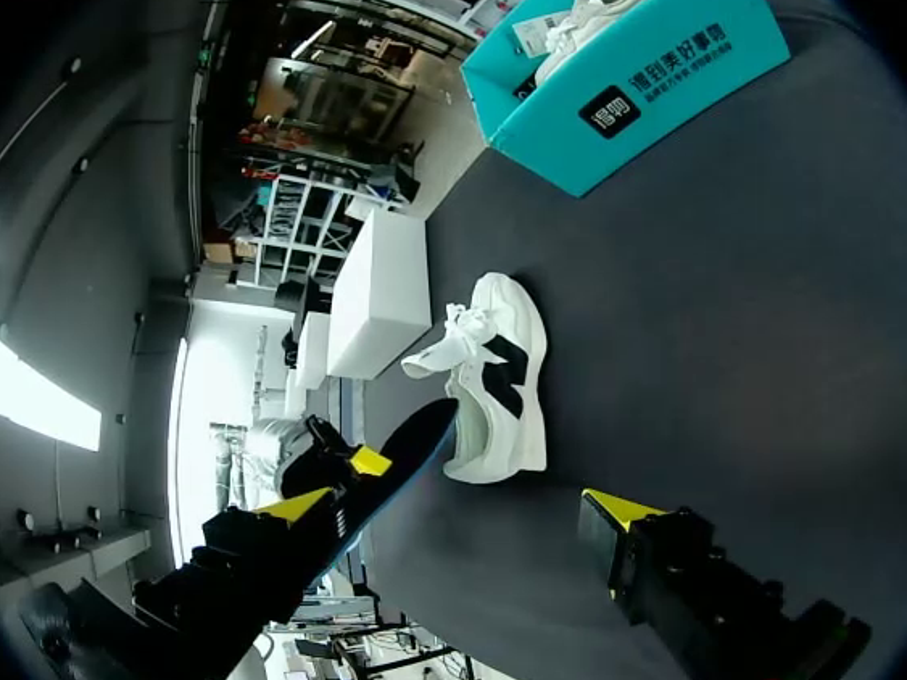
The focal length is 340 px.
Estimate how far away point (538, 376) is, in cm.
43.5
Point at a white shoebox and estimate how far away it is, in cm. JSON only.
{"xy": [379, 302], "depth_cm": 64.6}
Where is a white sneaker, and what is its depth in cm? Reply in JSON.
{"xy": [490, 350], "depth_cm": 41.7}
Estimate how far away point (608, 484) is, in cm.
32.7
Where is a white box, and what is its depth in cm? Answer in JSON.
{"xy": [311, 363], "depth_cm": 156.8}
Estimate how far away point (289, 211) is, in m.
3.158
